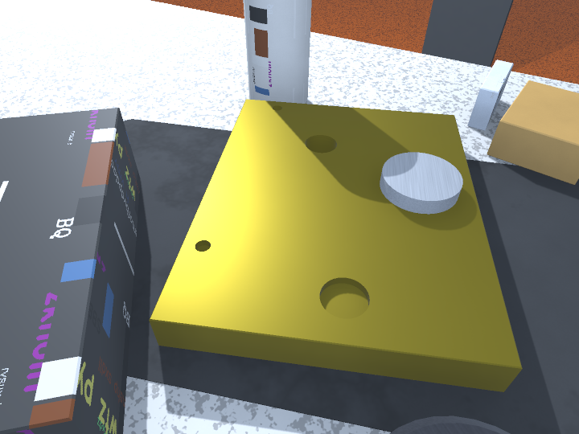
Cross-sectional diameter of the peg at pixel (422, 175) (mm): 48
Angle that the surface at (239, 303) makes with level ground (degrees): 0
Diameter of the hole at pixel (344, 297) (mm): 24
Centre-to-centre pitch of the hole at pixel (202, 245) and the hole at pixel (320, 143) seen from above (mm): 121
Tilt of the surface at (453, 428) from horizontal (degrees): 0
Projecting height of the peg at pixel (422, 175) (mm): 10
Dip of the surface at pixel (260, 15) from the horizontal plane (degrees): 90
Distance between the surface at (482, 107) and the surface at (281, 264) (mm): 235
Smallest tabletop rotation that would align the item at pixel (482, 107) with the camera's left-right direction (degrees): 59
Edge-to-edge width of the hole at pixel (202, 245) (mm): 9
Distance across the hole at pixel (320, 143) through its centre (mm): 23
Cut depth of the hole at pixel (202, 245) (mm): 4
